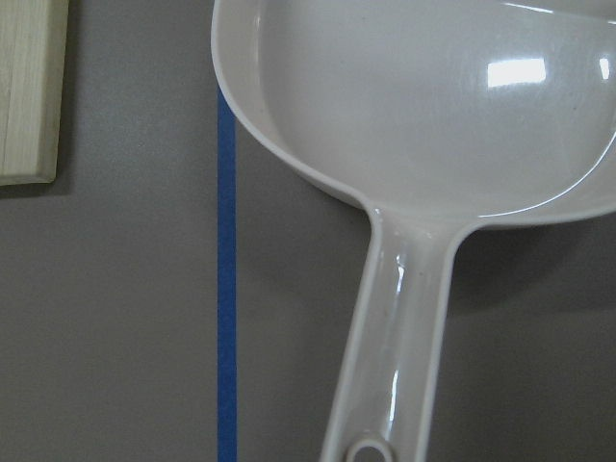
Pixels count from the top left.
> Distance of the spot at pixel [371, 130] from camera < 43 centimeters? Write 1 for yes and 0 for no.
1
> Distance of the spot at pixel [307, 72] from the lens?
24.5 centimeters
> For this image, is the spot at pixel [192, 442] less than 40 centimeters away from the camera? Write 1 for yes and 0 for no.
1
